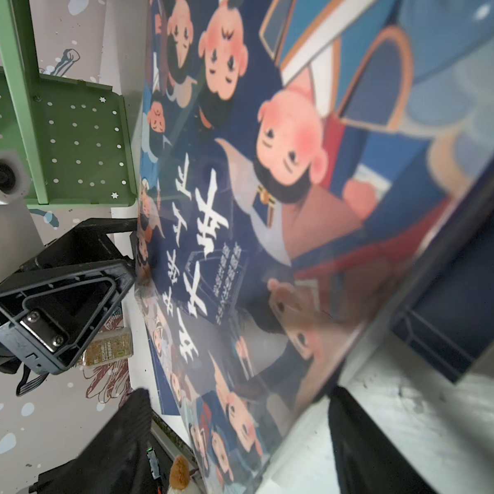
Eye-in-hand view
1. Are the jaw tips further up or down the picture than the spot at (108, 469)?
The jaw tips are further up in the picture.
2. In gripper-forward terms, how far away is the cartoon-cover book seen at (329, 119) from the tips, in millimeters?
Measured along the approach axis, the fingertips are short of the cartoon-cover book seen at (329, 119) by 7 millimeters.
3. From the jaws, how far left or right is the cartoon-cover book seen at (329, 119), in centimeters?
Laterally, the cartoon-cover book seen at (329, 119) lies away from the gripper tips by 2.2 centimeters to the right.
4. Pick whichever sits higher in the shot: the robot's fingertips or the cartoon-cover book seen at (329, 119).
The cartoon-cover book seen at (329, 119) is higher in the shot.
